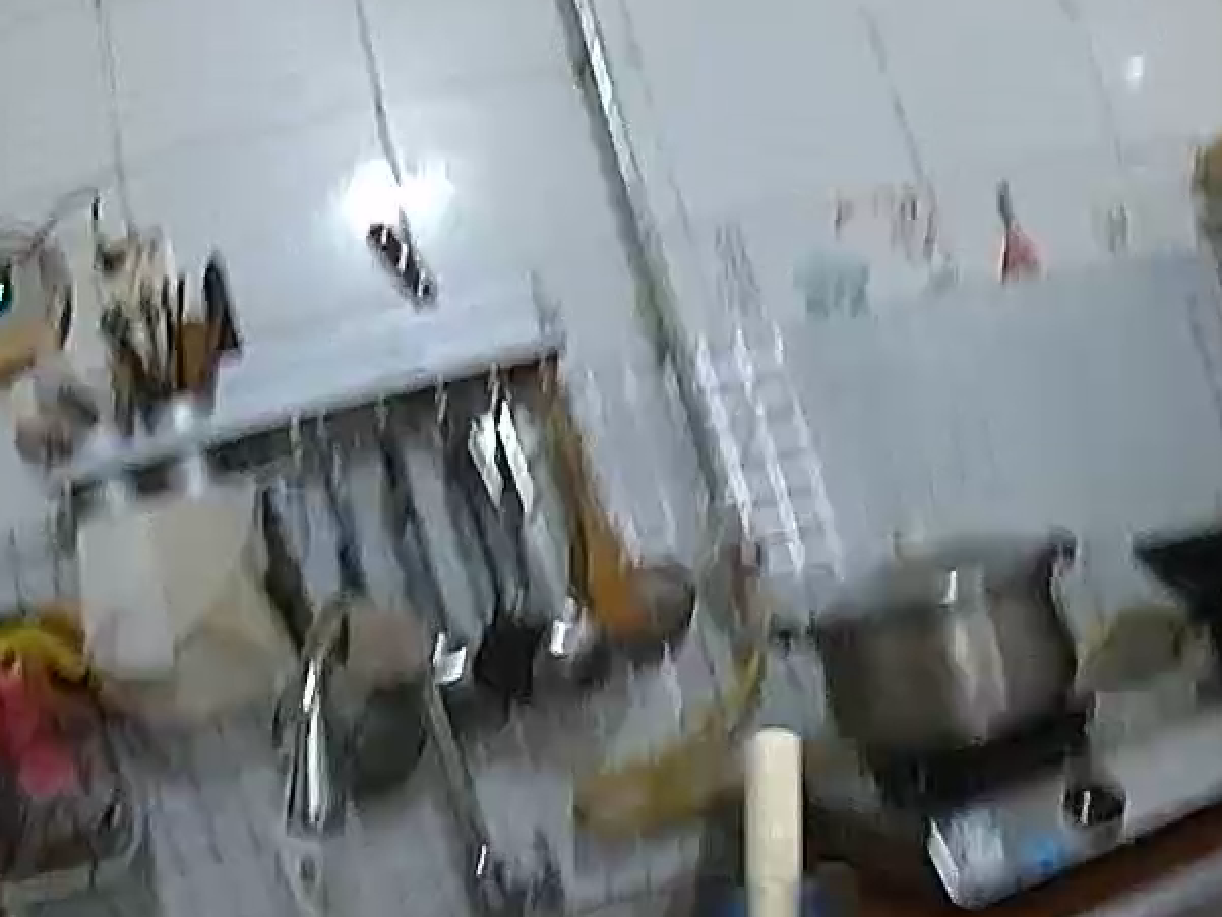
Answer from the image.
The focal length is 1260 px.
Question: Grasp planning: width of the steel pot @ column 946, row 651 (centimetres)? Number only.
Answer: 24

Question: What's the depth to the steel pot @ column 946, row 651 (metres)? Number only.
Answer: 1.14

